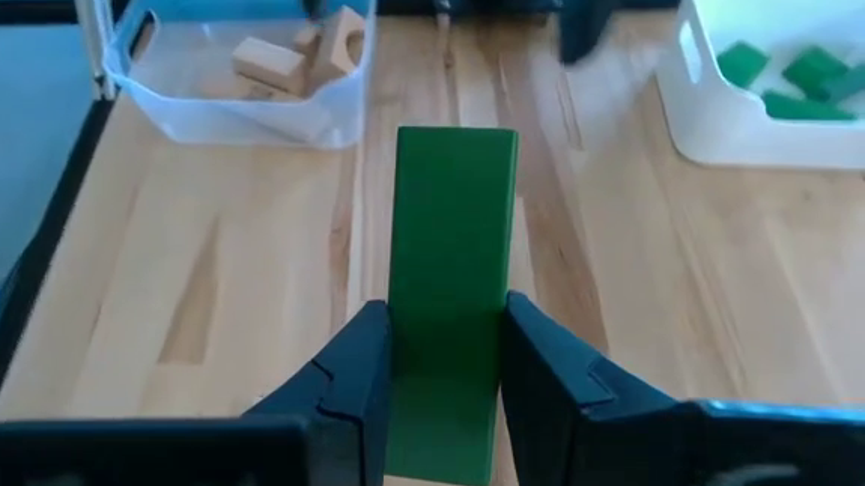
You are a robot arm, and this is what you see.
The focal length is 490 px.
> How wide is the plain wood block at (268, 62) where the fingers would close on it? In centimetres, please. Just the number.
3.6
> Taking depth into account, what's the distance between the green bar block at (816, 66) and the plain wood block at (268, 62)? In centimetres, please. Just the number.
46.8
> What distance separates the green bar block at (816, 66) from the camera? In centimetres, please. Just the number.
41.1
